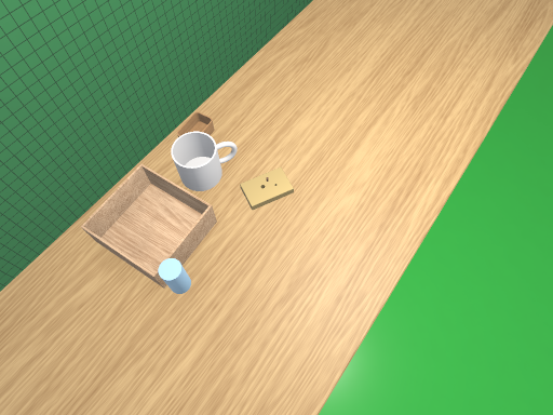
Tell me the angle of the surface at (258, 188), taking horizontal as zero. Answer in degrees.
3
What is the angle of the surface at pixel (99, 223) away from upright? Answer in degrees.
0
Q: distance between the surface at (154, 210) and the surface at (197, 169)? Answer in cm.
11.8
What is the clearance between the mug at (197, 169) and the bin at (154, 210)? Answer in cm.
2.7
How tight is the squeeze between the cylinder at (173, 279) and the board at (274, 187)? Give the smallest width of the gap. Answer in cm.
16.0
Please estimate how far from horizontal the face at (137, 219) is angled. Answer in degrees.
0
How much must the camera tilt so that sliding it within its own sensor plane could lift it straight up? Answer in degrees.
62
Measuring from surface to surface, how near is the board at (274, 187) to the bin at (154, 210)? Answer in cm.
6.6
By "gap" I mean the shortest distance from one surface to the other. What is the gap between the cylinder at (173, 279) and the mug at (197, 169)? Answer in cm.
16.0
